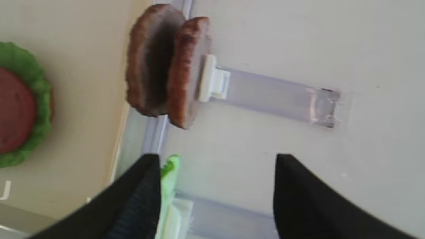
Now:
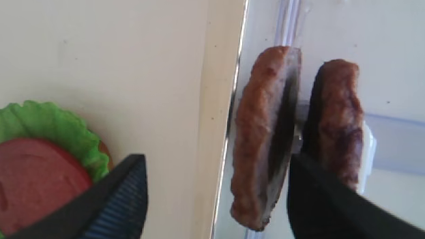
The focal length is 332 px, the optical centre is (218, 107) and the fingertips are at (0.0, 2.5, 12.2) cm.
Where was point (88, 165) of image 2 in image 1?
[34, 89]
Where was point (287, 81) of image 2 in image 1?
[164, 19]
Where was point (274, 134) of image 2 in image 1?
[152, 44]
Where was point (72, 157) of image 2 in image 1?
[23, 82]
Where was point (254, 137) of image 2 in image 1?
[137, 39]
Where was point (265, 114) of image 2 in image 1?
[145, 28]
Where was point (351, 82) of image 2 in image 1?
[198, 20]
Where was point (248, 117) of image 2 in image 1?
[136, 30]
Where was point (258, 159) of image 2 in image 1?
[138, 52]
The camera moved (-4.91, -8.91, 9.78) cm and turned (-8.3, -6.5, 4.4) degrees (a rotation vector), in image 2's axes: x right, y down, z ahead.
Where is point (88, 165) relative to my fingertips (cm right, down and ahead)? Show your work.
Match in image 1: (34, 89)
Lens distortion: small
Without the rotation = (34, 89) rotated by (8.3, 6.5, -4.4) degrees = (76, 55)
Shift in y = 55 - 165 = -110 px
Pixels from centre = 55 - 107 = -52 px
Depth = (focal length * move down - pixels from centre * move ahead) / shift = (332 * (-8.91) - (-52) * 9.78) / (-110) = (-2958.12 - (-508.56)) / (-110) = -2449.56 / (-110) = 22.3 cm
Right of the camera = (x - centre x) * depth / focal length = (88 - 218) * 22.3 / 332 = -8.7 cm
Down from the camera = (y - centre y) * depth / focal length = (165 - 107) * 22.3 / 332 = 3.9 cm
From the fingertips = (right, down, depth) - fingertips = (-8.7, 3.9, 22.3) - (0.0, 2.5, 12.2) = (-8.7, 1.4, 10.1) cm
Would the fingertips close on that exact spot? no
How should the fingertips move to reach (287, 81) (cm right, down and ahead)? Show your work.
Match in image 1: (164, 19)
Lens distortion: small
Without the rotation = (164, 19) rotated by (8.3, 6.5, -4.4) degrees = (192, -30)
Shift in y = -30 - 81 = -111 px
Pixels from centre = -30 - 107 = -137 px
Depth = (focal length * move down - pixels from centre * move ahead) / shift = (332 * (-8.91) - (-137) * 9.78) / (-111) = (-2958.12 - (-1339.86)) / (-111) = -1618.26 / (-111) = 14.6 cm
Right of the camera = (x - centre x) * depth / focal length = (287 - 218) * 14.6 / 332 = 3.0 cm
Down from the camera = (y - centre y) * depth / focal length = (81 - 107) * 14.6 / 332 = -1.1 cm
From the fingertips = (right, down, depth) - fingertips = (3.0, -1.1, 14.6) - (0.0, 2.5, 12.2) = (3.0, -3.6, 2.4) cm
Would the fingertips close on that exact spot? no
